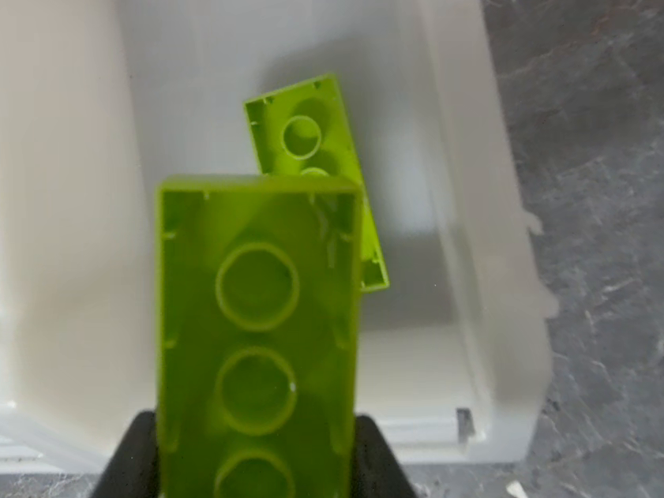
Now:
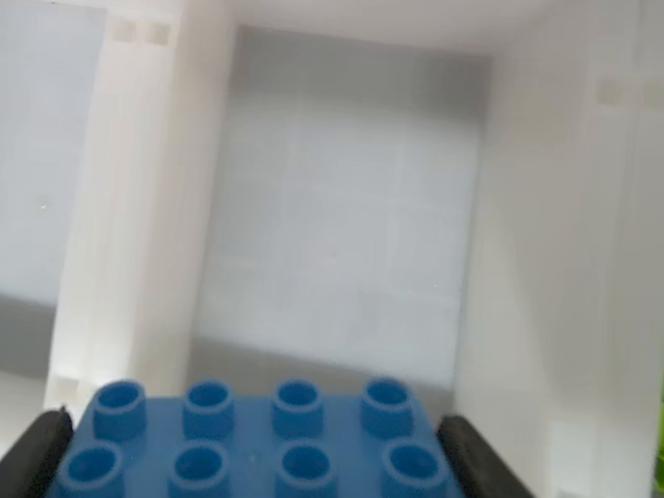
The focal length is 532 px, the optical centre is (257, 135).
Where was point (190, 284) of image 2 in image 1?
out of view
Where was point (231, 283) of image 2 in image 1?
out of view
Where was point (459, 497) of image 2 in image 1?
on the gripper
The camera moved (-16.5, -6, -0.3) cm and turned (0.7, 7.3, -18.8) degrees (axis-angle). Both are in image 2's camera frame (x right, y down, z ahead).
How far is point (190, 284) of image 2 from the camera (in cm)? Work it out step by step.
Same point in image 1: out of view, so can't triangulate
Depth by eye ≈ 18.9 cm
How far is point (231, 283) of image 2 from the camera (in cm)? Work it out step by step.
Same point in image 1: out of view, so can't triangulate
Depth by eye ≈ 20.4 cm
